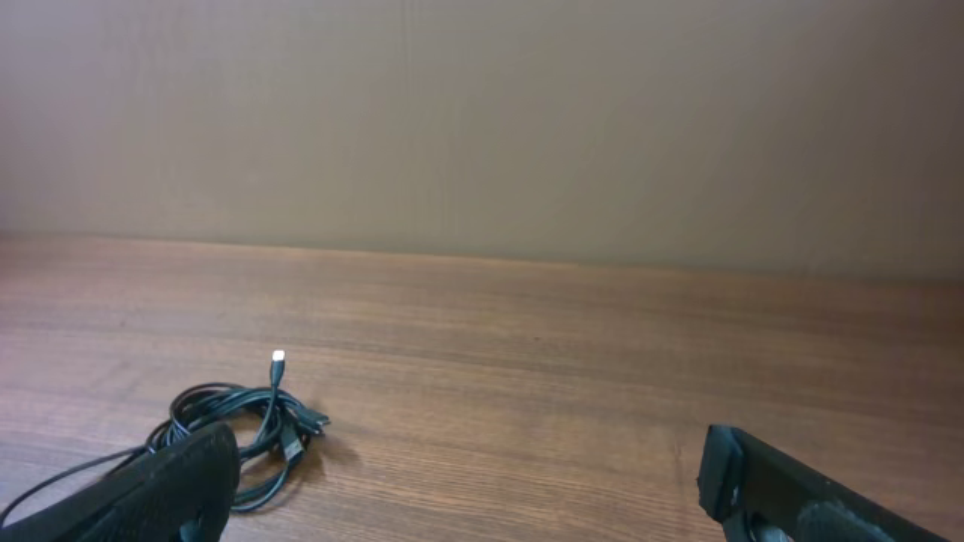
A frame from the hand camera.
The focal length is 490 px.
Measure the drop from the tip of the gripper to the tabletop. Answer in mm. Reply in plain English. To bring its tips level with the tabletop, the hand must descend 189 millimetres.
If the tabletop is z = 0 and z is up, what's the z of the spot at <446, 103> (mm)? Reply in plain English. Measured up from the tabletop, the spot at <446, 103> is at 195 millimetres.
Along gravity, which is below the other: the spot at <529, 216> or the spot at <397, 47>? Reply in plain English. Of the spot at <529, 216> and the spot at <397, 47>, the spot at <529, 216> is lower.
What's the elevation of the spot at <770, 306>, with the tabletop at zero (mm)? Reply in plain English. Measured up from the tabletop, the spot at <770, 306> is at 0 millimetres.
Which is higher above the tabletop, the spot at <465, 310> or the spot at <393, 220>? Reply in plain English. The one that's higher is the spot at <393, 220>.
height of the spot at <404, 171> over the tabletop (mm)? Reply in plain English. Measured up from the tabletop, the spot at <404, 171> is at 111 millimetres.
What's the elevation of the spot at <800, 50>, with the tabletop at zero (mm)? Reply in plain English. The spot at <800, 50> is 248 millimetres above the tabletop.
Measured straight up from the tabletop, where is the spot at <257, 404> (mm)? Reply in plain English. Relative to the tabletop, the height of the spot at <257, 404> is 17 millimetres.
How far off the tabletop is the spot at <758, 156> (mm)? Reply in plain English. Measured up from the tabletop, the spot at <758, 156> is at 139 millimetres.
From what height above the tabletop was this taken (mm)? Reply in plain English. The lens's height over the tabletop is 260 millimetres.
